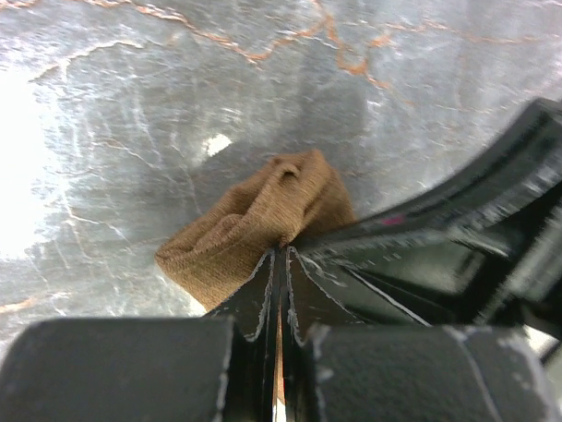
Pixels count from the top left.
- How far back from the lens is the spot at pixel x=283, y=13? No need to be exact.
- 14 centimeters
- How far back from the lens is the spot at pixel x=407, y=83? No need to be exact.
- 18 centimeters
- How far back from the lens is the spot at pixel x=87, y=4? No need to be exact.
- 12 centimeters
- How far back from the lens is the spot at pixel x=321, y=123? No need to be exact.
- 17 centimeters
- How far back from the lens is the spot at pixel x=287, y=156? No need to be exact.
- 16 centimeters
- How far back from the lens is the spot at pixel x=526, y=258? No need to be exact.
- 10 centimeters
